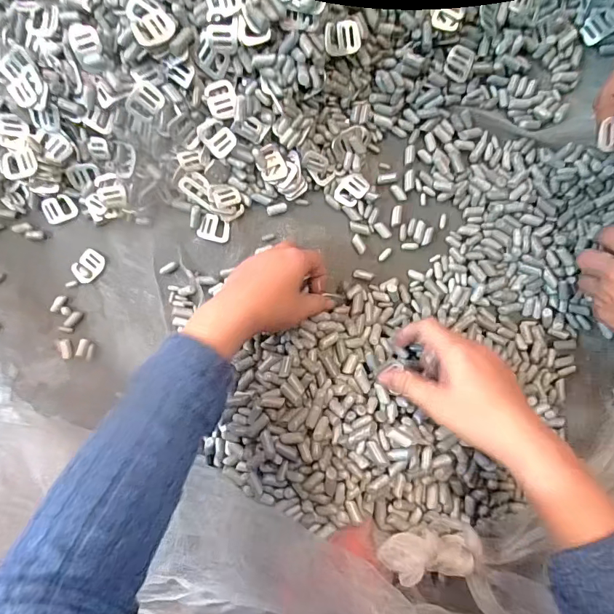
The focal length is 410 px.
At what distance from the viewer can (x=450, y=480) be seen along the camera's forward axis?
0.366 m

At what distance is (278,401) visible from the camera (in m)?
0.356

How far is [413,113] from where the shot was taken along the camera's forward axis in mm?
419

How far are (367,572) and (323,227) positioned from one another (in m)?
0.307

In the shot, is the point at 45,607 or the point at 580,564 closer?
the point at 45,607

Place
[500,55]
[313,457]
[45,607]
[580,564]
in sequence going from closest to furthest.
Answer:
[45,607]
[580,564]
[313,457]
[500,55]

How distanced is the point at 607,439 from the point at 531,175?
251mm

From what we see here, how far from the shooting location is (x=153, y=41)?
0.337 m

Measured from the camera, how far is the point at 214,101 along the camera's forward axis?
0.371 m

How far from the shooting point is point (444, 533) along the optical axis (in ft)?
1.143

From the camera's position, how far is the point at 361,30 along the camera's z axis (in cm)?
36.5

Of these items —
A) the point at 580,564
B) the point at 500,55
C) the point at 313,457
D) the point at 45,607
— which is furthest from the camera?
the point at 500,55

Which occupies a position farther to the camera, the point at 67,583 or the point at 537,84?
the point at 537,84

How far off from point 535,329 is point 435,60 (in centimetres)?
28.3

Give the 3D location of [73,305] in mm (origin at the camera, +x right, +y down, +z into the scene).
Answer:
(-243, -2, 428)

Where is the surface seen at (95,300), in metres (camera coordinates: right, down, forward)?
(-0.221, -0.007, 0.431)

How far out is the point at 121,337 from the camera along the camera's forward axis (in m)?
0.425

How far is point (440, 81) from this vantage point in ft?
1.338

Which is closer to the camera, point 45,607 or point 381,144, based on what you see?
point 45,607

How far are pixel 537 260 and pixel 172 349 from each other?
339 millimetres

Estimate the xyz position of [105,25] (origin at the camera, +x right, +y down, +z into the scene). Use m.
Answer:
(-0.171, -0.238, 0.349)

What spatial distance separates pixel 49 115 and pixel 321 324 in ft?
1.060

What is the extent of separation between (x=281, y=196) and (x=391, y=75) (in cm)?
15.5
